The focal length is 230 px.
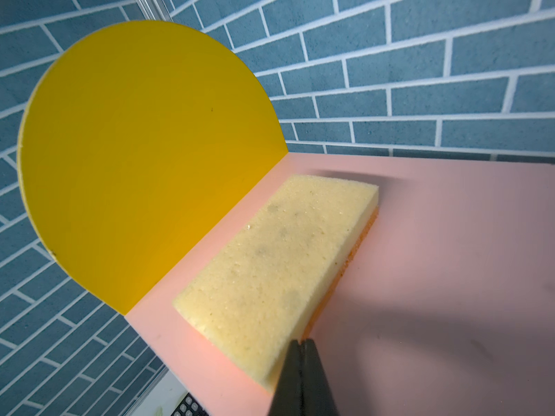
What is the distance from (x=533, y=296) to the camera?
0.288 ft

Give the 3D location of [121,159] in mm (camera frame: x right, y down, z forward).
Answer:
(-94, -27, 153)

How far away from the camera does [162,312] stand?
0.157 meters

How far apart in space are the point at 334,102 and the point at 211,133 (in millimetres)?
247

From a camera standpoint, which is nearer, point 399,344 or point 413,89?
point 399,344

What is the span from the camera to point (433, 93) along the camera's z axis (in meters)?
0.271

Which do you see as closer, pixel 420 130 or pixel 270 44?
pixel 420 130

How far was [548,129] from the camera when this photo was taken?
21.9 cm

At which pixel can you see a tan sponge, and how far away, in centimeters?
(276, 259), 12.5 centimeters

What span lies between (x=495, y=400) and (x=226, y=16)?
20.40 inches

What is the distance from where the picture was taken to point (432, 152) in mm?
310

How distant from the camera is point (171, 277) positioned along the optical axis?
179mm

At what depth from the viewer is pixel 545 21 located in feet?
0.611

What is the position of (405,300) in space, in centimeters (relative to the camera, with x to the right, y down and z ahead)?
(6.2, 4.2, 10.6)

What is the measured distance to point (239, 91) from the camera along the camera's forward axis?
20.9 centimetres

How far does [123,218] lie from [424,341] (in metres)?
0.178

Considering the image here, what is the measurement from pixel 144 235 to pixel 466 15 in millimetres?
337

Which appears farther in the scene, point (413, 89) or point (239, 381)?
point (413, 89)
